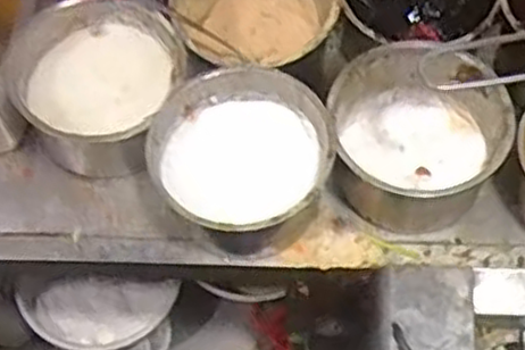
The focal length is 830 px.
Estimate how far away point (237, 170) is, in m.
0.694
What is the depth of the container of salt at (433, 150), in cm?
74.3
